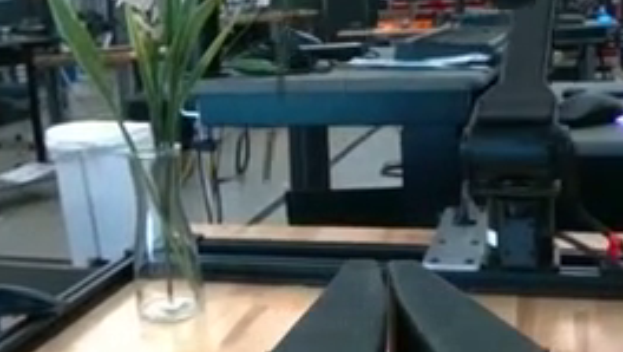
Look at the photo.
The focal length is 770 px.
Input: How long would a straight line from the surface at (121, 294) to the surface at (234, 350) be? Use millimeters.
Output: Looks like 164 millimeters.
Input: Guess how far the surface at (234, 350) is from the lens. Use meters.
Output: That's 0.569 meters.
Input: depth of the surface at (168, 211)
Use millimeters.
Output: Somewhere near 615 millimeters.
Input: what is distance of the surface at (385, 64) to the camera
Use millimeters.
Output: Estimated at 1117 millimeters.
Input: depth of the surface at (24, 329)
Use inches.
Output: I'd say 23.3 inches.
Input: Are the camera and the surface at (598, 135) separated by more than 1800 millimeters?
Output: No
